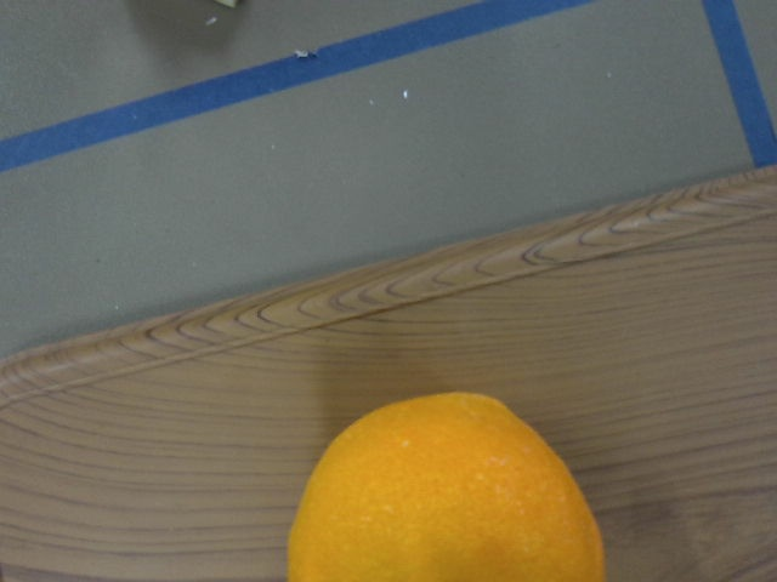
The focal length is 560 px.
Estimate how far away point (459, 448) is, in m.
0.128
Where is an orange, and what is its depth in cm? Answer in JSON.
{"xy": [438, 490], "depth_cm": 12.2}
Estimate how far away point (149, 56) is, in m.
0.184
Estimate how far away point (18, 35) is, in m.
0.184
